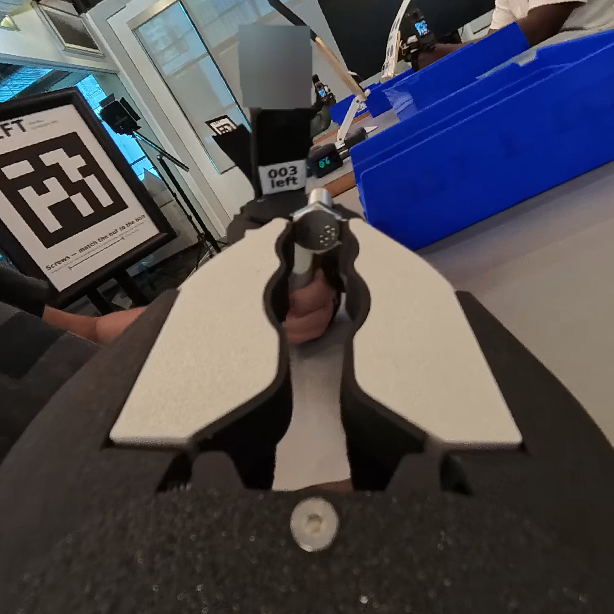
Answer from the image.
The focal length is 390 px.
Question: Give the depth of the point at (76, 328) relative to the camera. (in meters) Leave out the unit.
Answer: 0.429

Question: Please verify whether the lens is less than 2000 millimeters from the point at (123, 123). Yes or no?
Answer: no

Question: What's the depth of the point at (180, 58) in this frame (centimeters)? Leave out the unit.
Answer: 449.9

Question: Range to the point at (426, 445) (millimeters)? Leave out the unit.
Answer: 66

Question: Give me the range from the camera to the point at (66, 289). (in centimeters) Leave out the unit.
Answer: 62.8

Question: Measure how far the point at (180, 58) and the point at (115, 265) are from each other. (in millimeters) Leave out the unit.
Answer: 5032

